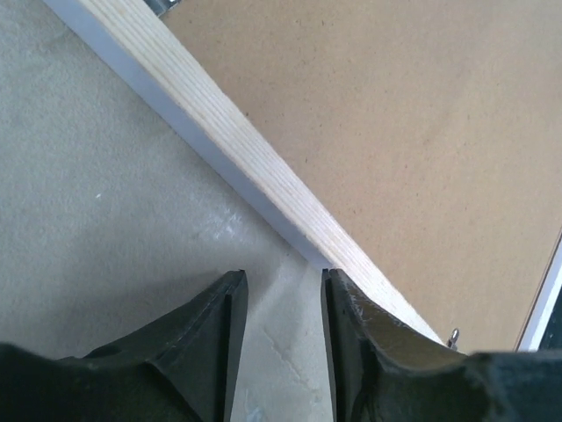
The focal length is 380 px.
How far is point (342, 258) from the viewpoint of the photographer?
0.527ft

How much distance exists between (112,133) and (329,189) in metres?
0.093

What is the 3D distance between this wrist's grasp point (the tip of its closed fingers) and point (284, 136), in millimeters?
59

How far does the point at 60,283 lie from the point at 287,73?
11.3 cm

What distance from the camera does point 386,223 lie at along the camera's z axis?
19.3cm

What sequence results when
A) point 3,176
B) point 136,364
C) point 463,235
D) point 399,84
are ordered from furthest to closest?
point 463,235
point 399,84
point 3,176
point 136,364

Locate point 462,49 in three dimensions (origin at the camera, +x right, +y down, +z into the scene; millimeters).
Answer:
(110, -98, 221)

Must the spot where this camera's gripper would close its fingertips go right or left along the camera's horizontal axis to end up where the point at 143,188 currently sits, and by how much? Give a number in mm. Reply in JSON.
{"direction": "left", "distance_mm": 48}

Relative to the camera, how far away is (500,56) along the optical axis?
0.246m

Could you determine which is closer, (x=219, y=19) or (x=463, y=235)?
(x=219, y=19)

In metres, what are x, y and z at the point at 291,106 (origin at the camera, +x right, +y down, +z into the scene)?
(0.005, -0.044, 0.161)

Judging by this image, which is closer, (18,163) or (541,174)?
(18,163)

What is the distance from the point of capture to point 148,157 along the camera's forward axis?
0.131m

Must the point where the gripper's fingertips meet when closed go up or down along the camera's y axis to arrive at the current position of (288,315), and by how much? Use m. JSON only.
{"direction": "down", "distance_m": 0.020}

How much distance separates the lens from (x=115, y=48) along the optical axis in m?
0.112

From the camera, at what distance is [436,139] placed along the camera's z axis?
0.709ft

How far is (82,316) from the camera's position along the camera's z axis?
0.404ft

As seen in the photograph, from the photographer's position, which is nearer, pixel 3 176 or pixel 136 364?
pixel 136 364

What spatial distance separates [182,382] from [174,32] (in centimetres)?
11.3

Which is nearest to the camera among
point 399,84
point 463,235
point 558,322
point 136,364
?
point 136,364

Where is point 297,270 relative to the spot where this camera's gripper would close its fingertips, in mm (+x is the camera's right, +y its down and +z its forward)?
(6, 0, 21)

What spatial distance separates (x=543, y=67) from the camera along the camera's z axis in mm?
281

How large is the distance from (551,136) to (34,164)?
0.352 metres

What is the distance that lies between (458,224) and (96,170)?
202mm

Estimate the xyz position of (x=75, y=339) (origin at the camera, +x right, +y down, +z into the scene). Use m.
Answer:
(-0.065, 0.041, 0.122)

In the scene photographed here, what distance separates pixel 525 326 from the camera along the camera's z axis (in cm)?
28.7

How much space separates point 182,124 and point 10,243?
61mm
